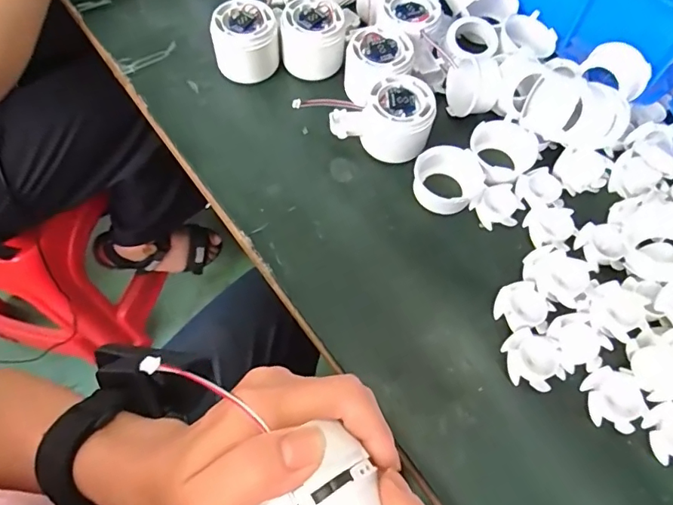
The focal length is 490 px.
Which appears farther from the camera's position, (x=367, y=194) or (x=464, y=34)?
(x=464, y=34)

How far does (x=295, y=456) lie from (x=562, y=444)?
0.748ft

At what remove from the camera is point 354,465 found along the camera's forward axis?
195 mm

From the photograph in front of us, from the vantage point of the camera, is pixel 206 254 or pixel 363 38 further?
pixel 206 254

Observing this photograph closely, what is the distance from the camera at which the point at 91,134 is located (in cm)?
60.2

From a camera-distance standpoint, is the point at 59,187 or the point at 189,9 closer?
the point at 189,9

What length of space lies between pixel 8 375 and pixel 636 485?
401 millimetres

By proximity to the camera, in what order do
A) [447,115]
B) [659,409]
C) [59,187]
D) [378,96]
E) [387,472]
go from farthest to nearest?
[59,187], [447,115], [378,96], [659,409], [387,472]

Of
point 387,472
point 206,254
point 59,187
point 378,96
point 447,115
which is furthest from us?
point 206,254

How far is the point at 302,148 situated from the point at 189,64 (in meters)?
0.146

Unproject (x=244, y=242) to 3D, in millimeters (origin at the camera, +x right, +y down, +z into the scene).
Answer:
(-73, -8, 386)

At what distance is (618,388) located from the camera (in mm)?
339

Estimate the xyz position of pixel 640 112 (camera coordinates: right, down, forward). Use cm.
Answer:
(27.9, -12.9, 45.0)

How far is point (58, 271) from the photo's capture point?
770 millimetres

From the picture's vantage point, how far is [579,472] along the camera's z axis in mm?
324

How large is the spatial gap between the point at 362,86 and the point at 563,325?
0.793 ft

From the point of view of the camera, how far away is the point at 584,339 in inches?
13.82

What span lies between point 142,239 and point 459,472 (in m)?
0.725

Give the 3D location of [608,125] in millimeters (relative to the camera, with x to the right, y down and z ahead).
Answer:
(219, -102, 394)

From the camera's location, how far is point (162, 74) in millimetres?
461

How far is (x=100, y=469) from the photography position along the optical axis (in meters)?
0.235

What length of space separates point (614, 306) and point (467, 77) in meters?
0.221

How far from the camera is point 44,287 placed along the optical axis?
2.549ft
